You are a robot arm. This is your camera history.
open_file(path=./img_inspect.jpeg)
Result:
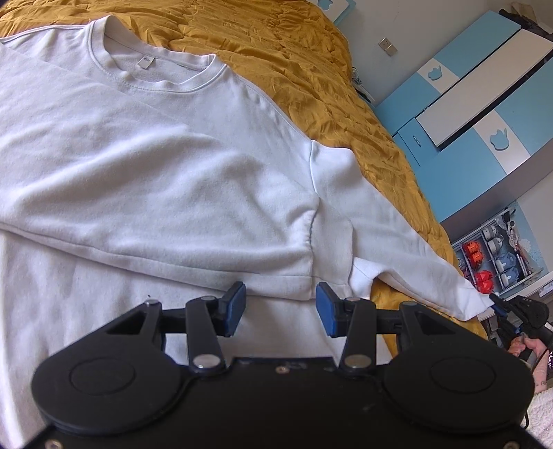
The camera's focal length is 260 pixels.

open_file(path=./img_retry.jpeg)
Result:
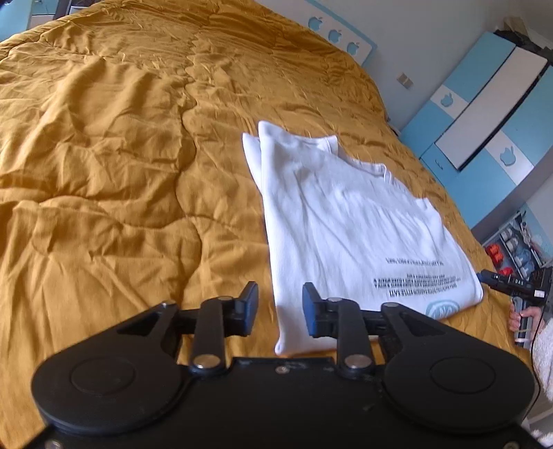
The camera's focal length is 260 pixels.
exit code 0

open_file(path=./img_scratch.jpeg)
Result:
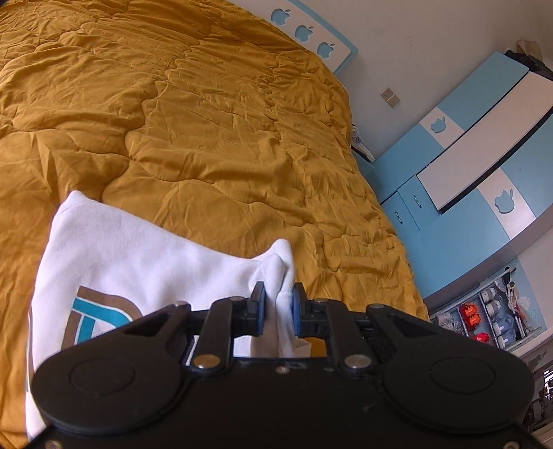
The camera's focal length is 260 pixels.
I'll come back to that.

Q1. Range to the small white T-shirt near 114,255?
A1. 170 millimetres

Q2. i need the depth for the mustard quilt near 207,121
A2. 496 millimetres

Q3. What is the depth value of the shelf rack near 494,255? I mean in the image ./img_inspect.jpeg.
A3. 1315 millimetres

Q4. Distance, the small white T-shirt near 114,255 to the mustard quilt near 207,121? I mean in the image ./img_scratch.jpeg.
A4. 407 millimetres

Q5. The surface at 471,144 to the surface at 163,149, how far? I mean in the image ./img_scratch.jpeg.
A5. 1769 millimetres

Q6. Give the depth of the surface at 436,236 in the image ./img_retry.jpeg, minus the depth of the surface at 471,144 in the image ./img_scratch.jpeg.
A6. -854 millimetres

